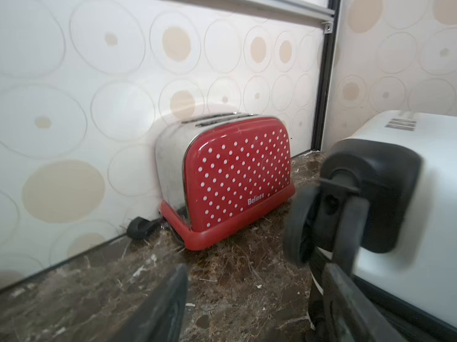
need to line the fingers up with the toaster at (223, 155), which way, left or right?
left

Let me know the depth of the toaster at (223, 155). Round it.
0.35 m

